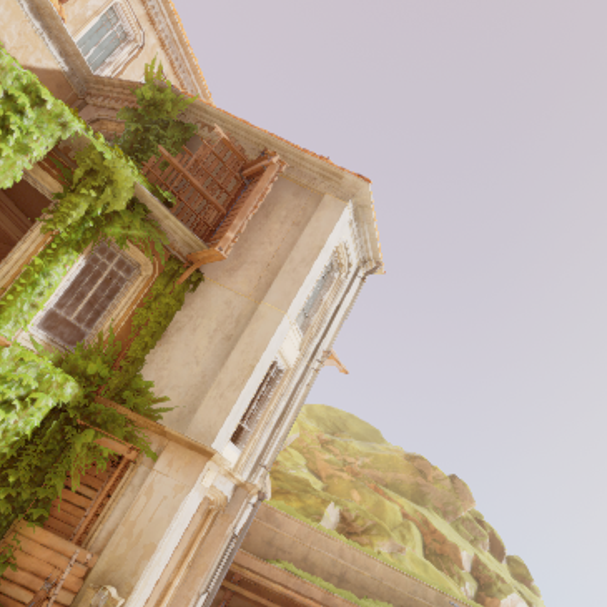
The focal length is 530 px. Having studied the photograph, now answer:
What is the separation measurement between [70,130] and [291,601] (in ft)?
43.2

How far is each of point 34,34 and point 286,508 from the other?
15139 mm

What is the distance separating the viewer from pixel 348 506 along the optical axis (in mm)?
21426

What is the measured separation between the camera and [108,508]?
37.3 feet

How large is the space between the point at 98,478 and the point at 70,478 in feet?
1.90

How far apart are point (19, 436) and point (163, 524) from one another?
340 cm

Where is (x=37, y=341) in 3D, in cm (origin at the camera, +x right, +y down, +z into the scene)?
(-567, 92, 1210)

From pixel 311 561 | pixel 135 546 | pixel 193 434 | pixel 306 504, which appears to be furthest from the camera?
pixel 306 504

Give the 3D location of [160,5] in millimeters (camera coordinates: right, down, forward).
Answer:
(-4434, -9315, 19148)

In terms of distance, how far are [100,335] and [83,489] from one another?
3.45 meters

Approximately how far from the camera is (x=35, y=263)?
38.6 ft

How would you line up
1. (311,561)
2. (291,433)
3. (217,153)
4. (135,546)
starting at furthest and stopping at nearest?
(291,433) → (311,561) → (217,153) → (135,546)

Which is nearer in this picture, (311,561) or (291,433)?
(311,561)

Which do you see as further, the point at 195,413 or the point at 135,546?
the point at 195,413

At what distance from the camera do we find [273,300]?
13.8 meters

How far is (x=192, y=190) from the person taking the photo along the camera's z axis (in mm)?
15333

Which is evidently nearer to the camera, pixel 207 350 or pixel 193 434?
pixel 193 434

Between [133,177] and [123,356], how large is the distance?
4040mm

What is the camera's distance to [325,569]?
16025 mm

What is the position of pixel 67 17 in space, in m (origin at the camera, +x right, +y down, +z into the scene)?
(-6.32, -7.61, 16.55)

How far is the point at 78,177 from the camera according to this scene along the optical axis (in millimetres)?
12431

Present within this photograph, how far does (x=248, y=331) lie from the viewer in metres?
13.4

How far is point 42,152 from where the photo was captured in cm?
1201
